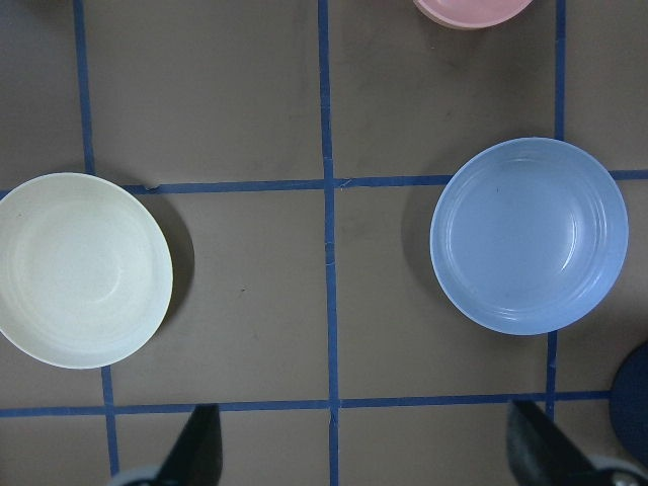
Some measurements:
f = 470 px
Q1. Estimate the camera's range to the white plate @ 82,267. No need to be exact.
A1. About 19 inches.

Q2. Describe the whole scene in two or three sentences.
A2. Several round dishes sit well apart on a brownish-grey surface marked with a grid of blue lines. A white one is on the left, a light blue one is on the right, and a pink one and a dark blue one are partly cut off at the top and right edges. Two dark, blurry gripper fingers show at the bottom.

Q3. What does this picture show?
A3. It shows a view from above of round, plate-like dishes in different colours on a brownish-grey surface with blue grid lines, with dark gripper fingers at the bottom edge.

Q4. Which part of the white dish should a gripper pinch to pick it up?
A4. Its raised rim

